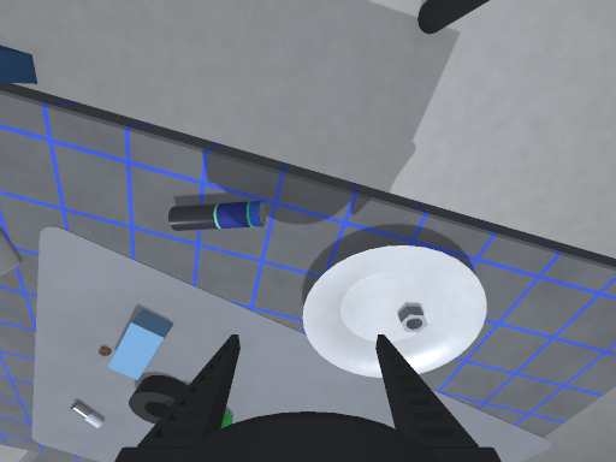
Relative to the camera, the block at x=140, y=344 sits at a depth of 24.4cm.
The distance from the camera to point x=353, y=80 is 88.3cm.
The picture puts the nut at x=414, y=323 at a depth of 22.1cm.
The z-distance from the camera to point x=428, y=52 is 83.4cm.
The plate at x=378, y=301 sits 21.8cm from the camera.
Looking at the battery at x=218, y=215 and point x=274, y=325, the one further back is point x=274, y=325.
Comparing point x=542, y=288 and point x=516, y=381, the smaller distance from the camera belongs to point x=542, y=288.
